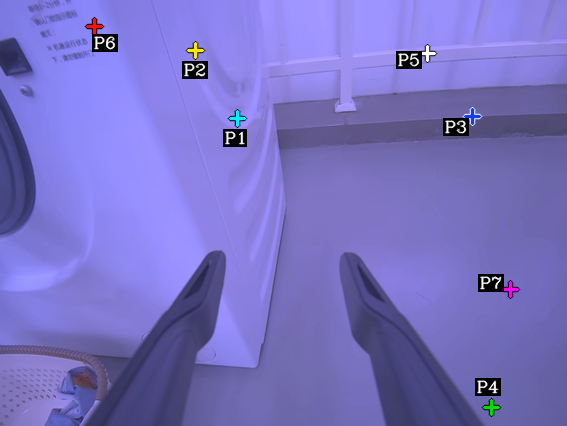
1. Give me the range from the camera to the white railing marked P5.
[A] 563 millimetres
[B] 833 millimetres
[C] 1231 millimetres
[B]
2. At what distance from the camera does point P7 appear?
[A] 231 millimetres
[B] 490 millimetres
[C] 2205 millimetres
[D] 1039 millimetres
[B]
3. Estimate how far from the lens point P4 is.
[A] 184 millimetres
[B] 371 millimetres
[B]
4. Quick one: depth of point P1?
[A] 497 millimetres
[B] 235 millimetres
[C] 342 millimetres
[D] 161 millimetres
[C]
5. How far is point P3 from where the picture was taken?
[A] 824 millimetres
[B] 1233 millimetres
[A]
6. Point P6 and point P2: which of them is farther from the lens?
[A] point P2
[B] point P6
[A]
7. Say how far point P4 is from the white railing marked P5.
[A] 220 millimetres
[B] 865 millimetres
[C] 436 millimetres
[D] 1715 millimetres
[B]
